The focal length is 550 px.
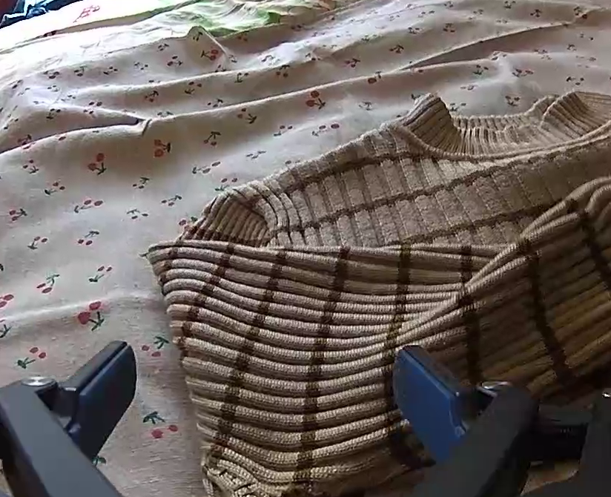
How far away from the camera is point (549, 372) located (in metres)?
0.175

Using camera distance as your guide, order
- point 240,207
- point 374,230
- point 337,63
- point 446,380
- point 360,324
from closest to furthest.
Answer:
1. point 446,380
2. point 360,324
3. point 374,230
4. point 240,207
5. point 337,63

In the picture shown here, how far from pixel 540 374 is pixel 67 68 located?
19.38 inches

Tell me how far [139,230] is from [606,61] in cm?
38.3

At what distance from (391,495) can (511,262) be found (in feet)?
0.292

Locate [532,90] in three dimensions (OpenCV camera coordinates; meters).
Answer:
(0.161, -0.109, 0.355)

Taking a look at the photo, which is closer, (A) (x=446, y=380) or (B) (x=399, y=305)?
(A) (x=446, y=380)

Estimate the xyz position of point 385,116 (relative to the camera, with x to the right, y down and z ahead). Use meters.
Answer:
(0.052, -0.084, 0.348)

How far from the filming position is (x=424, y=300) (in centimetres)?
20.9

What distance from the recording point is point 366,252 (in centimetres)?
22.8

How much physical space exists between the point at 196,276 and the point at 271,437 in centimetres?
8.5

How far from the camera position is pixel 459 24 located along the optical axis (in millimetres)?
456

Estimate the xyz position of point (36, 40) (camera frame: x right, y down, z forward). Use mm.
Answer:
(-429, -334, 769)

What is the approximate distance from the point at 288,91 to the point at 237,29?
179 mm

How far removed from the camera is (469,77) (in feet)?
1.262

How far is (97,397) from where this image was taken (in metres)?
0.116

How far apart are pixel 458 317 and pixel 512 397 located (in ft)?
0.271

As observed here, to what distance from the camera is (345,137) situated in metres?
0.341

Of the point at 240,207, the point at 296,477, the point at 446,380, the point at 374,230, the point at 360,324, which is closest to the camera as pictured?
the point at 446,380

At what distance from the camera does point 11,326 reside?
0.784 feet

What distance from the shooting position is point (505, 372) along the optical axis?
0.178 metres

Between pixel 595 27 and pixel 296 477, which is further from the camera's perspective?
pixel 595 27

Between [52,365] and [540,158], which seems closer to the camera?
[52,365]
